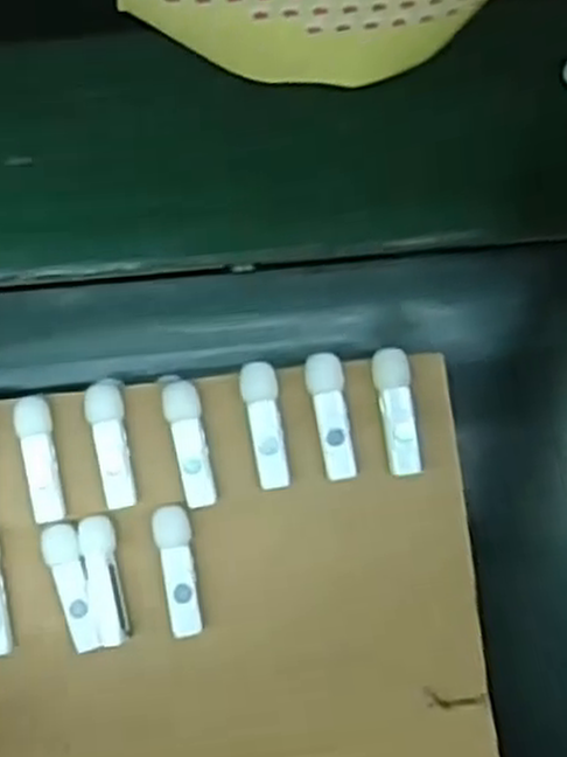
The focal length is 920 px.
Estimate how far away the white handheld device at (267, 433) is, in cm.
48.5
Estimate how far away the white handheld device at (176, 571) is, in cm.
48.2
